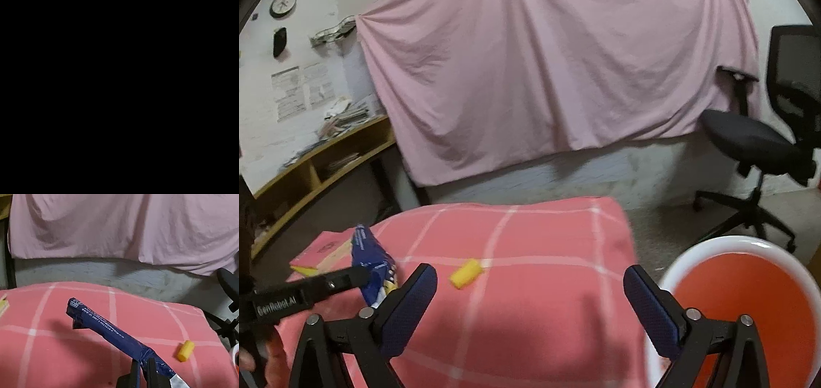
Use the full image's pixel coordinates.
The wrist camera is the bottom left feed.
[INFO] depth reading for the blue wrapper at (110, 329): 13.0 centimetres
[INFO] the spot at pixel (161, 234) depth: 85.0 centimetres
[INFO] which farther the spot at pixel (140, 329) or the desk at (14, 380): the spot at pixel (140, 329)
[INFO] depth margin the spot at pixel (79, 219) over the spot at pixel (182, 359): 61.7 centimetres
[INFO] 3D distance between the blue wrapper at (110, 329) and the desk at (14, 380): 12.2 centimetres
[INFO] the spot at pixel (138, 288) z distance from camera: 109.9 centimetres
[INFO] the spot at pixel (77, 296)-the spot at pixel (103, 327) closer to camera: the spot at pixel (103, 327)
